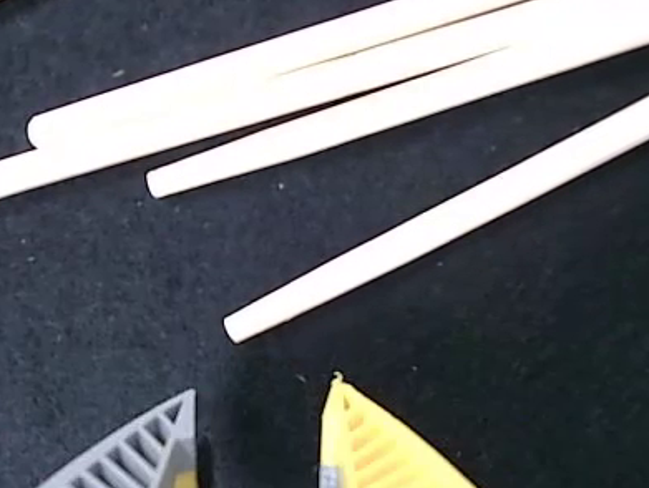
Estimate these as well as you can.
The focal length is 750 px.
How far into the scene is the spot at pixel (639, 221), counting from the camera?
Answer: 123 mm
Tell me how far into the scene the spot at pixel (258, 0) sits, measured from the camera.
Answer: 124 mm
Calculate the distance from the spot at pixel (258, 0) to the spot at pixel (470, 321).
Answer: 62 mm
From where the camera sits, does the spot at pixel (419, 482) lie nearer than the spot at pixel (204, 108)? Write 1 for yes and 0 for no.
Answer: 1
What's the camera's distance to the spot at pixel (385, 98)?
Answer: 121 mm
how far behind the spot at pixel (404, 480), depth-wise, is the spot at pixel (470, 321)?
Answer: 24 mm
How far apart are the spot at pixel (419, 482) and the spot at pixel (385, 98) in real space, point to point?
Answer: 58 mm
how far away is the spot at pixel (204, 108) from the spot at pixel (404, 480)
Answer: 65 mm
